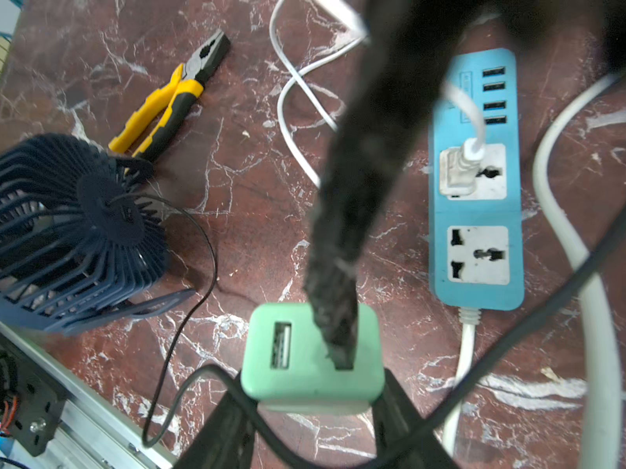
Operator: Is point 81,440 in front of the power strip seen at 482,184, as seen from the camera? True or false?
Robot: false
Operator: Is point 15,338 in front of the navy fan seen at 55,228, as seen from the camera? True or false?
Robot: false
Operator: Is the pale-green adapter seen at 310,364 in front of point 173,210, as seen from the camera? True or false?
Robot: true
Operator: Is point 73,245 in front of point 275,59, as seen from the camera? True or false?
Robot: true
